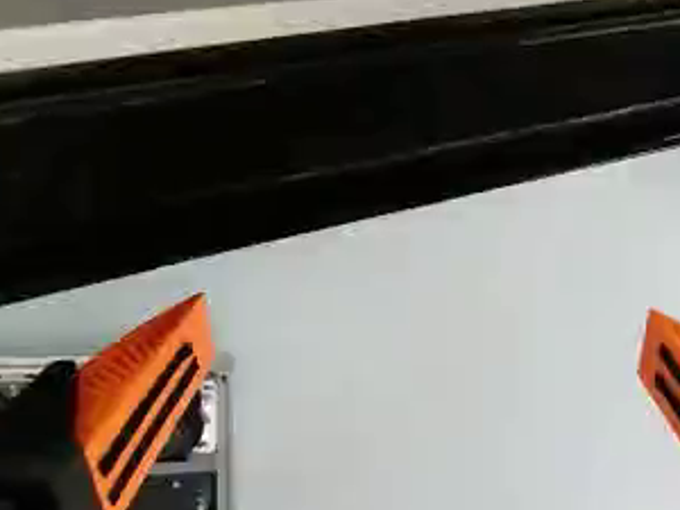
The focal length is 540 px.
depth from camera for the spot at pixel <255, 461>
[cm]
104.2 cm.
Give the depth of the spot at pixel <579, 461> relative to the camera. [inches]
48.2 in.
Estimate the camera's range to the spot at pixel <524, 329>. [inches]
42.7 in.
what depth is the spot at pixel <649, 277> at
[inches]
43.9 in.
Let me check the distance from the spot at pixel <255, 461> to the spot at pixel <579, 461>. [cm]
73.2 cm.
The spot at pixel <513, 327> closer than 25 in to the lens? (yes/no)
No.
